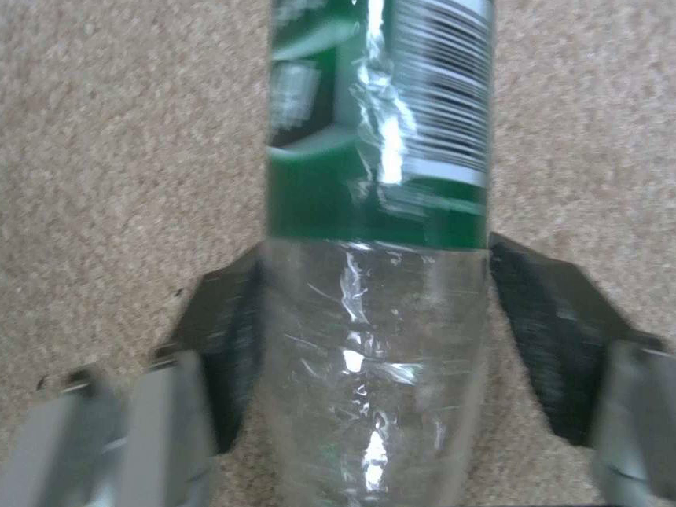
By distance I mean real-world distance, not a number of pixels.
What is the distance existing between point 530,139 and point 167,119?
13.6cm

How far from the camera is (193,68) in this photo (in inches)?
5.57

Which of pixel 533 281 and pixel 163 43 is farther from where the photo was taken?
pixel 163 43

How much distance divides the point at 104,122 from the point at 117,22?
28mm

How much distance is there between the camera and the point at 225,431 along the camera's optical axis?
0.296ft

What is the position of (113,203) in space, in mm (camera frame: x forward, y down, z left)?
(140, -14, 82)

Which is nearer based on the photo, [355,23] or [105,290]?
[355,23]

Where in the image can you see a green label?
(375, 167)

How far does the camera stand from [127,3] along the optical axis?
0.140 meters

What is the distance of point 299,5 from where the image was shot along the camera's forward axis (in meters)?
0.098

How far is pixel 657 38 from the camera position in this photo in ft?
0.470

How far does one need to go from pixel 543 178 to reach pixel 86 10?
0.176m

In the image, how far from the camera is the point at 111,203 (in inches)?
5.52

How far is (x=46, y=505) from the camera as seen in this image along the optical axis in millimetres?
65

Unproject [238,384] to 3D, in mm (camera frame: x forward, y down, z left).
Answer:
(96, 25, 25)

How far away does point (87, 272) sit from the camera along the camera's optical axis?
0.140m

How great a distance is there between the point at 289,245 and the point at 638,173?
0.454 feet

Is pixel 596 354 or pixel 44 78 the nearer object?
pixel 596 354
